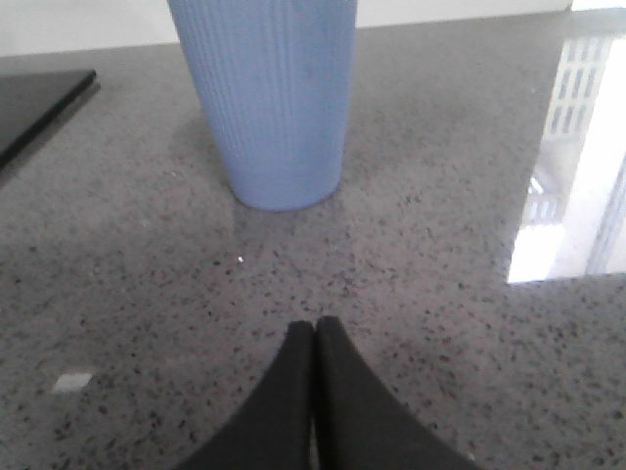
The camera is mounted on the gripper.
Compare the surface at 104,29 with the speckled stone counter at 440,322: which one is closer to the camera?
speckled stone counter at 440,322

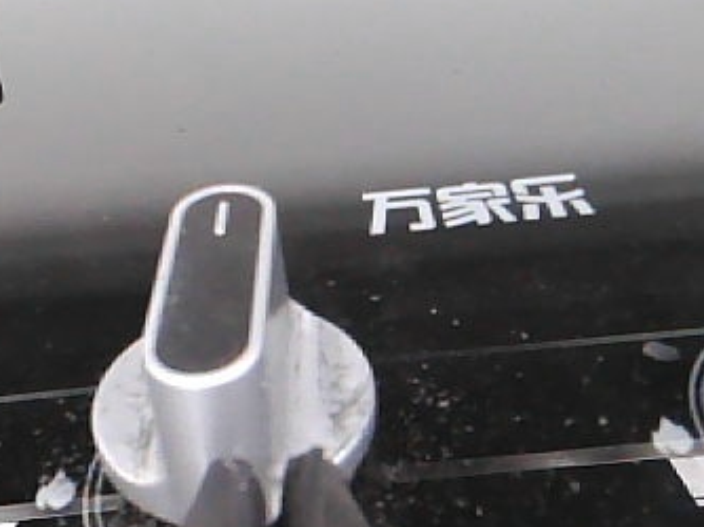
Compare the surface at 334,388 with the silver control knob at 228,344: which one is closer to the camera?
silver control knob at 228,344

